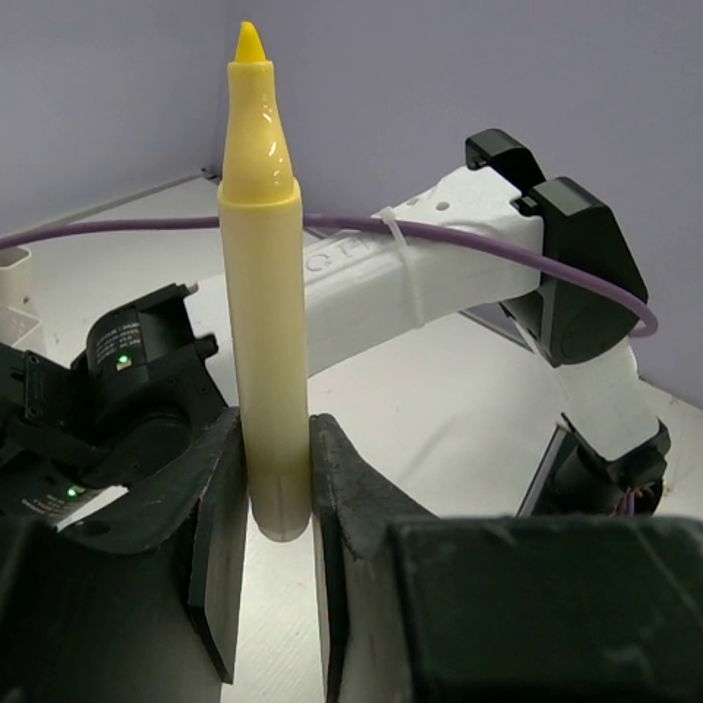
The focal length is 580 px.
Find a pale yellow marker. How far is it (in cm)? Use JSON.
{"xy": [258, 194], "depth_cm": 9.1}
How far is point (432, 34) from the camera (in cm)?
75.5
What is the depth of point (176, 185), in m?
0.997
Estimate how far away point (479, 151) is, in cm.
31.3
